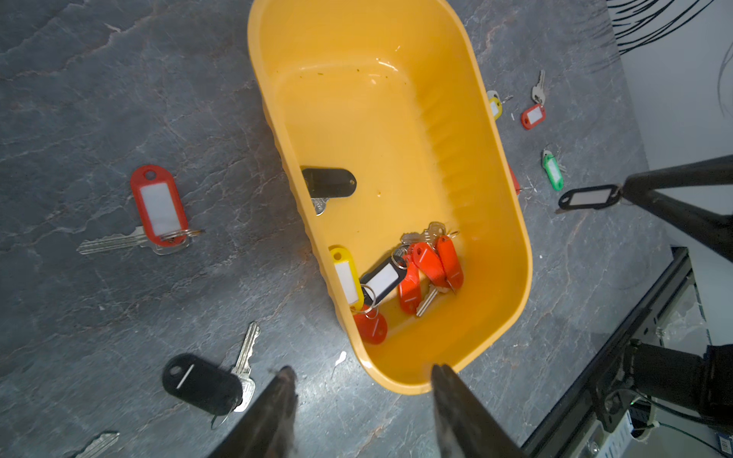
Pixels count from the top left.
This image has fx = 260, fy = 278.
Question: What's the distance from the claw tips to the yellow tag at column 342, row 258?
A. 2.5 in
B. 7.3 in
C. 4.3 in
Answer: C

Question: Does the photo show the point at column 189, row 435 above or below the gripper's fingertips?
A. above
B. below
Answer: B

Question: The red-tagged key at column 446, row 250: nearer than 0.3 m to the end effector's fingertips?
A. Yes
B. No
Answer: A

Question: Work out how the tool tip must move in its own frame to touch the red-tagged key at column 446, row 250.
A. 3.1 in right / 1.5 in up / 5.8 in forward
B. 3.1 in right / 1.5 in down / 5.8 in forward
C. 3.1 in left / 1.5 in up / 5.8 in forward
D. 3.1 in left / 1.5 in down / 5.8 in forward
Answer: B

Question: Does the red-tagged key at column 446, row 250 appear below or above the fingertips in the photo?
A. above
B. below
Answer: A

